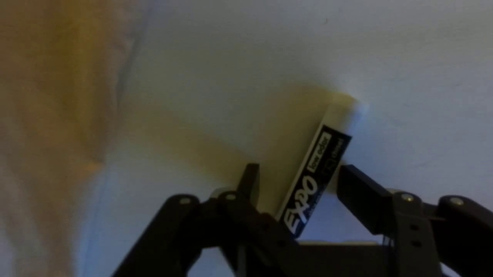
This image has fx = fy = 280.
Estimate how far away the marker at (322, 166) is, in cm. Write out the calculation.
Actual size: about 1.7 cm
Opposite edges: (304, 157), (333, 172)
Size in pixels = sqrt((333 - 304)^2 + (172 - 157)^2) = 33 px
Distance = focal length * actual size / size in pixels = 280 * 1.7 / 33 = 14.4 cm
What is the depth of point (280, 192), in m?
0.172
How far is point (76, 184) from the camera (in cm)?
16.9
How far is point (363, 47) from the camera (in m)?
0.149
